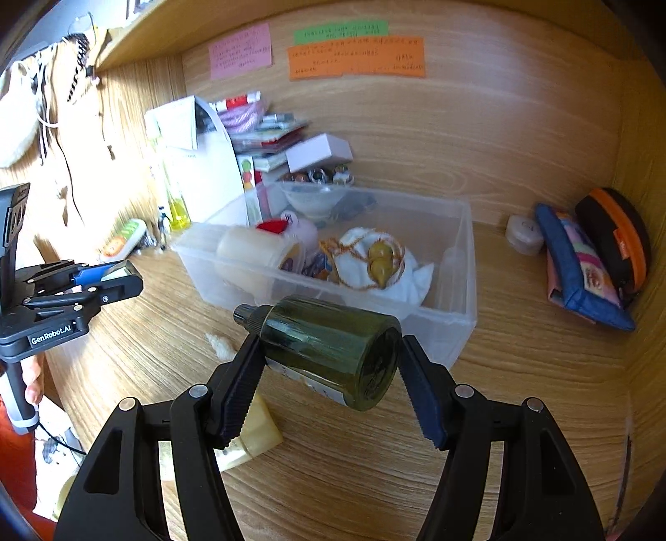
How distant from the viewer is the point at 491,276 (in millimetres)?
255

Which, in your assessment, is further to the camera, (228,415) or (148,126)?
(148,126)

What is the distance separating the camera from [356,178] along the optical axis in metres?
0.39

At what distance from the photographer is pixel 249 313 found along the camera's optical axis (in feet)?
0.44

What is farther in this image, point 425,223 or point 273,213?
point 273,213

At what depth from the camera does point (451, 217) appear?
0.796ft

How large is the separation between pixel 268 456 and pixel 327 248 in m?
0.17

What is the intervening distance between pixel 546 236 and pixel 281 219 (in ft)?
1.09

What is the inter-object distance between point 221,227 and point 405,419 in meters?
0.26

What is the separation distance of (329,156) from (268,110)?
0.561 ft

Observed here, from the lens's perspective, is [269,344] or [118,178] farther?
[118,178]

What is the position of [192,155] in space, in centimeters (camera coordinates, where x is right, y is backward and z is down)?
(-21.8, -33.1, -18.2)

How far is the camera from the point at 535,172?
0.26 m

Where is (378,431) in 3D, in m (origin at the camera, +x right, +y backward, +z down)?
(0.031, -0.146, 0.107)

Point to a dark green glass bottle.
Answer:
(333,347)

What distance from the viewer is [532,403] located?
5.9 cm

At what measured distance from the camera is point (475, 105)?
251 millimetres

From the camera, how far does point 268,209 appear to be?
0.34 meters
